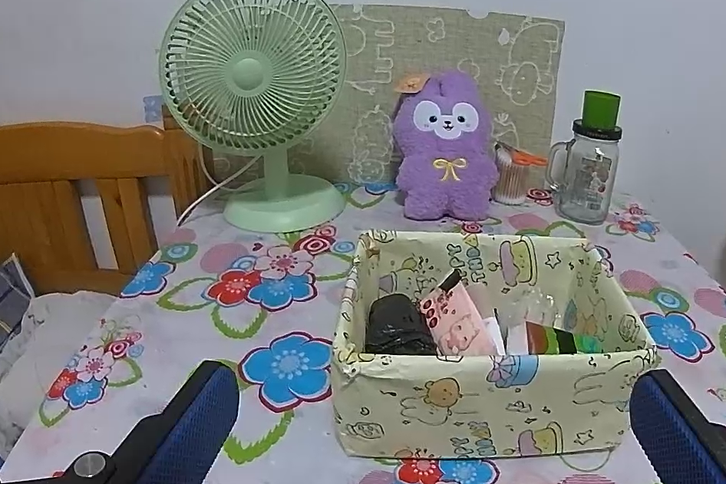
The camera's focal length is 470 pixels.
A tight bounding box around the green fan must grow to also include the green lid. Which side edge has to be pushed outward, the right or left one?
Right.
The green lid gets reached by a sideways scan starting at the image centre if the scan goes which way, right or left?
Right.
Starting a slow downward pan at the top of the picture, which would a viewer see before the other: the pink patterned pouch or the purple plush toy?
The purple plush toy.
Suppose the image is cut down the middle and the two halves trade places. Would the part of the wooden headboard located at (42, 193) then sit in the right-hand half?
Yes.
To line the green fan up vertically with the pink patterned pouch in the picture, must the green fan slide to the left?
No.
